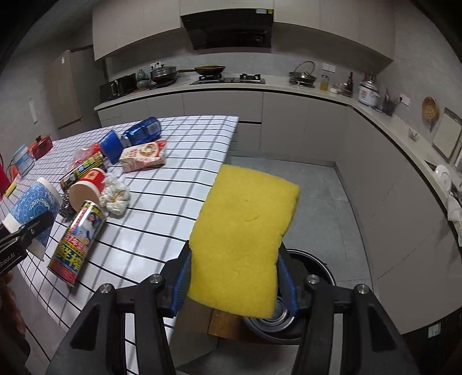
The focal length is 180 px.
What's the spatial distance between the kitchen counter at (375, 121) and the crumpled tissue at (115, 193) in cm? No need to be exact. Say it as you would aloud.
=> one hundred fifty-two centimetres
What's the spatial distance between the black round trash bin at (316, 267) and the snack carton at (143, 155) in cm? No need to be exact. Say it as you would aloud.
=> fifty centimetres
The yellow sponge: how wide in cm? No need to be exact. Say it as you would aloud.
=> five centimetres
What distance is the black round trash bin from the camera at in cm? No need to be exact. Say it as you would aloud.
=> forty centimetres
